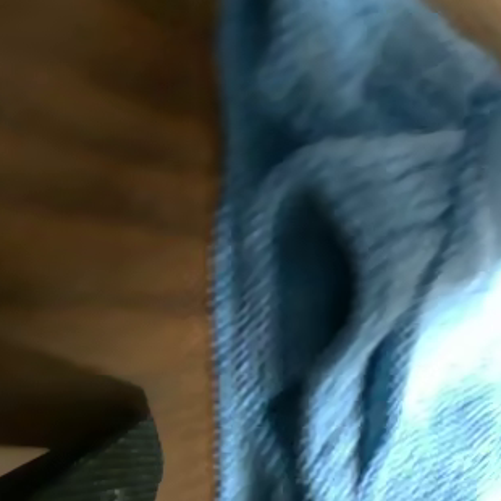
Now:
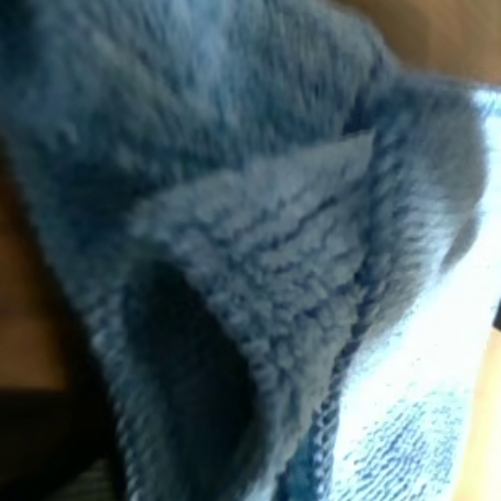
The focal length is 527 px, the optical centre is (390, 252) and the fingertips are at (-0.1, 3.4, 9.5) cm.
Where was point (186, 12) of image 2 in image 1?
[359, 28]
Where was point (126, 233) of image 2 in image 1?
[288, 166]
